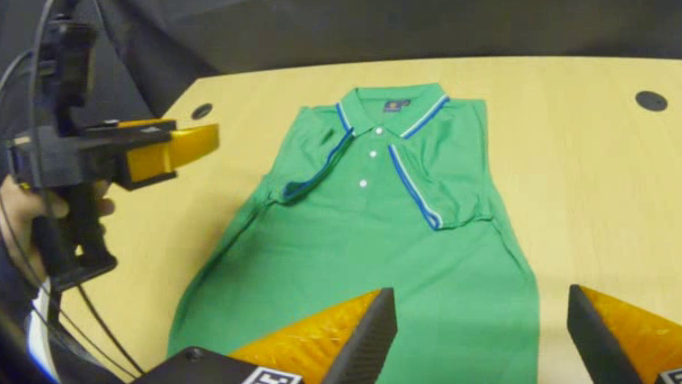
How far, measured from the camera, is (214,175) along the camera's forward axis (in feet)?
1.813

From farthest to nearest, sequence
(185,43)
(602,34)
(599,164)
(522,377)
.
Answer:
1. (185,43)
2. (602,34)
3. (599,164)
4. (522,377)

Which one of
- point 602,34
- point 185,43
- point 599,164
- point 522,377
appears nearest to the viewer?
point 522,377

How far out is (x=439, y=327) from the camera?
0.300 meters

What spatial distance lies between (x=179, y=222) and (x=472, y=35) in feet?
1.966

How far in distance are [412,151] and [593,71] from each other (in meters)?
0.371

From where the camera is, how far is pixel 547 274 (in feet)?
0.965

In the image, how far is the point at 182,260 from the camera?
0.448 meters

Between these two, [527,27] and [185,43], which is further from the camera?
[185,43]

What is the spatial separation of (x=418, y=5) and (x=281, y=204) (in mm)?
431

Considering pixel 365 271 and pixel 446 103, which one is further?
pixel 446 103

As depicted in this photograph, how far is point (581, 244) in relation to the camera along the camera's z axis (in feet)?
0.979

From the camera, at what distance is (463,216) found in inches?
14.39

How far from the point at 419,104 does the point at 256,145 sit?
10.74 inches

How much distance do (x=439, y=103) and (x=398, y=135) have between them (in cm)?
9.5

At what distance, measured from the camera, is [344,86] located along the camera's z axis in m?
0.636

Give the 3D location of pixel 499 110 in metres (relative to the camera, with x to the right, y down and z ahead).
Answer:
(0.229, -0.134, 0.476)

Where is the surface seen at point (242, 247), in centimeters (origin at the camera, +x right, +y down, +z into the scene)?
(-12.5, 7.8, 43.4)

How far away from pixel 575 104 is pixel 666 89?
191 mm

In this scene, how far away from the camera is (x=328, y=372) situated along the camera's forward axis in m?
0.098

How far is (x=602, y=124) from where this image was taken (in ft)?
1.288

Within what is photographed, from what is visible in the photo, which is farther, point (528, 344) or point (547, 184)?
point (547, 184)

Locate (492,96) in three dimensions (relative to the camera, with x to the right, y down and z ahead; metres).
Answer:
(0.230, -0.169, 0.505)
